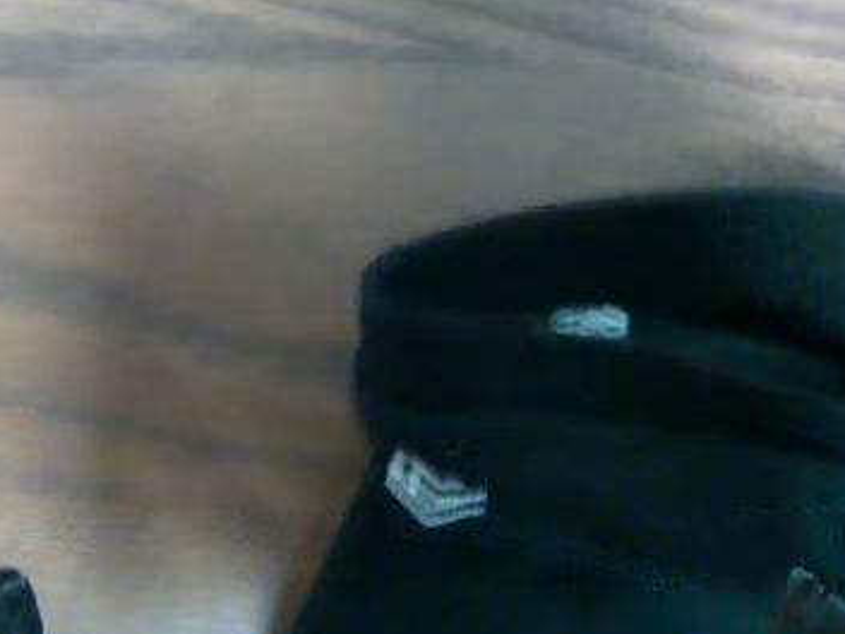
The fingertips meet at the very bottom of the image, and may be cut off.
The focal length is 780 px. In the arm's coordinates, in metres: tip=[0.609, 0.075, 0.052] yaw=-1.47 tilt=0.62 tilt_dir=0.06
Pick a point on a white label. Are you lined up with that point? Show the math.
White label: at (433, 491)
Going straight down, the gripper lands at: (397, 567)
Gap right in the image: about 0.006 m
Gap up in the image: about 0.013 m
Image right, in the arm's axes = (cos(yaw), sin(yaw)) = (cos(-1.47), sin(-1.47)) = (0.101, -0.995)
Image up, in the arm's axes = (-sin(yaw), cos(yaw)) = (0.995, 0.101)
Move = gap right * image right + gap up * image up = 0.006 * (0.101, -0.995) + 0.013 * (0.995, 0.101) = (0.014, -0.005) m
Target = tip + move = (0.609, 0.075) + (0.014, -0.005) = (0.623, 0.070) m
Distance to move = sqrt(0.014^2 + (-0.005)^2) = 0.015 m
Lined up (within 0.02 m)? 0.015 < 0.02, so yes
